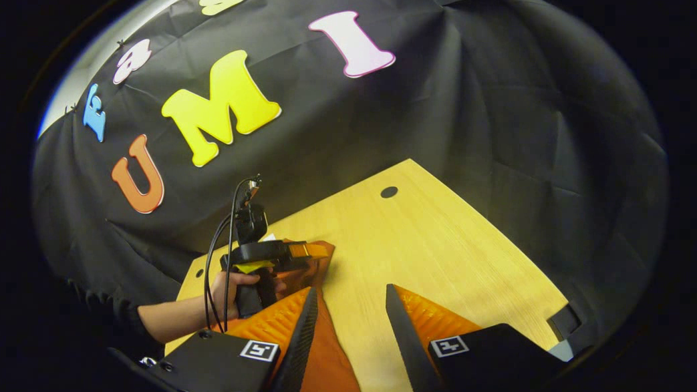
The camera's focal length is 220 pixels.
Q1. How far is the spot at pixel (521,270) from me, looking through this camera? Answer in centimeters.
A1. 25.4 cm.

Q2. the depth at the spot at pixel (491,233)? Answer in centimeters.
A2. 35.1 cm.

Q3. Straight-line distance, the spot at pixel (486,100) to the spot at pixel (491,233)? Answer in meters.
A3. 0.620 m.

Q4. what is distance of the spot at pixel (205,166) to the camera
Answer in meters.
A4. 0.596 m.

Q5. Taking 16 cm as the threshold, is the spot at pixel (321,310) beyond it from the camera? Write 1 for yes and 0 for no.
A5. 1

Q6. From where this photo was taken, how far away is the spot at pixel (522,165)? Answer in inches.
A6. 23.5 in.

